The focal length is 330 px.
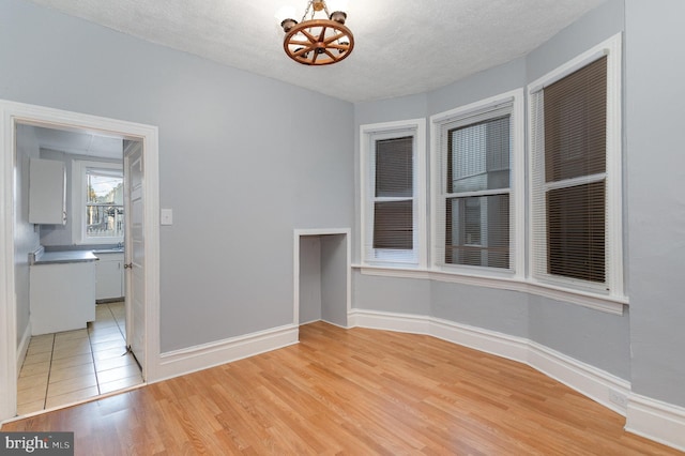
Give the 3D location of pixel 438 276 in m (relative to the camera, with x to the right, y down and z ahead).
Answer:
(1.10, 0.56, 3.84)

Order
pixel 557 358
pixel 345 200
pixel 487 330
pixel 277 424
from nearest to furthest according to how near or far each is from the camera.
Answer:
1. pixel 277 424
2. pixel 557 358
3. pixel 487 330
4. pixel 345 200

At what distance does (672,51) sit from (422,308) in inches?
119

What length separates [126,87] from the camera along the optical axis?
2.68m

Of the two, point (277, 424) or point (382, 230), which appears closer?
point (277, 424)

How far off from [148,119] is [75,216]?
4397 mm

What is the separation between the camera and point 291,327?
370 cm

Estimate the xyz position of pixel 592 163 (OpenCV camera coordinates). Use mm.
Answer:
(1895, -491, 2533)

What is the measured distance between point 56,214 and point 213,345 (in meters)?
3.41

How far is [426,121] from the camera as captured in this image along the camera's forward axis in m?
3.95

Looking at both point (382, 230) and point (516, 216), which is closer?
point (516, 216)

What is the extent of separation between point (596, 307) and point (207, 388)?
10.0 ft

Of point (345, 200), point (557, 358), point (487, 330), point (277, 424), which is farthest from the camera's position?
point (345, 200)

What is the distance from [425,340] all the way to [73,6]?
13.9 ft

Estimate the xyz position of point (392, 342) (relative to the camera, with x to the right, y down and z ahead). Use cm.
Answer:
(55, 127, 372)

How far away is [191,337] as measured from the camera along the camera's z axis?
9.86 feet

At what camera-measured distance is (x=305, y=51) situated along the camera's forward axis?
2.25 metres

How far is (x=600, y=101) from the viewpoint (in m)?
2.45

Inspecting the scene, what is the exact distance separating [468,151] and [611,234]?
1.66 meters

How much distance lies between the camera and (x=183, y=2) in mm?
2312

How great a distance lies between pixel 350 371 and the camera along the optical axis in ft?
9.76

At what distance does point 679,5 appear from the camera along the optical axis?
75.8 inches

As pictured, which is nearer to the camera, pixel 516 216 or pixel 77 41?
pixel 77 41
